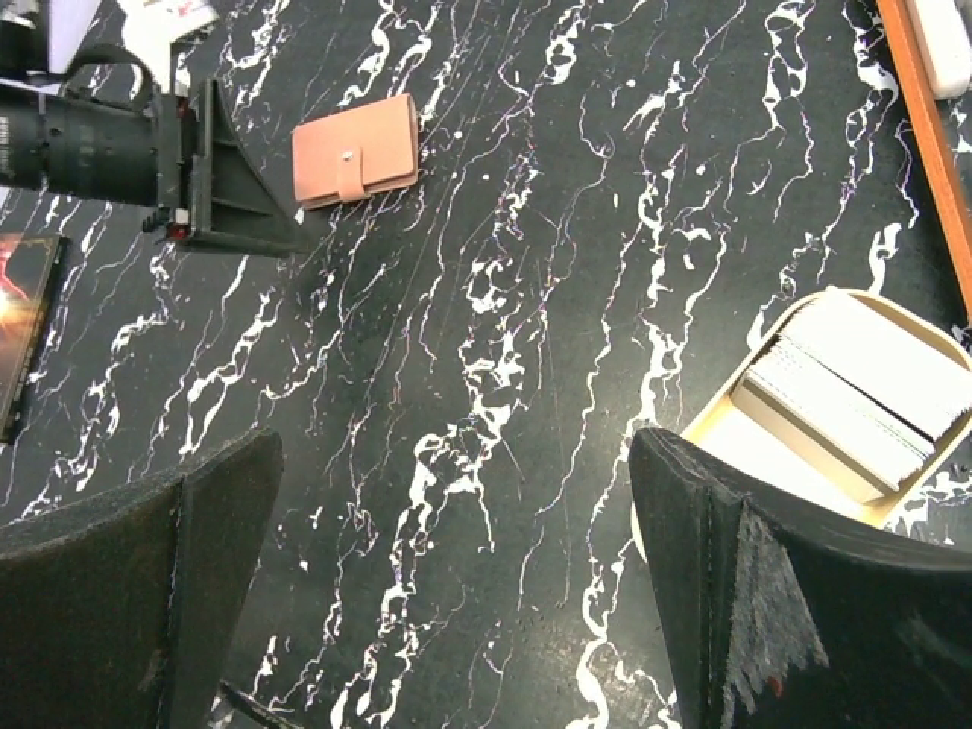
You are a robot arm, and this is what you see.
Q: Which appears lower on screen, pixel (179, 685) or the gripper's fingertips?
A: pixel (179, 685)
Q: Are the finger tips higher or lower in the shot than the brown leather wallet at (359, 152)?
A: lower
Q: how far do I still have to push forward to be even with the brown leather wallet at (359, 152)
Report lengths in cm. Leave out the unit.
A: 35
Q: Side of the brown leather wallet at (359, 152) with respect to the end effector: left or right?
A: left
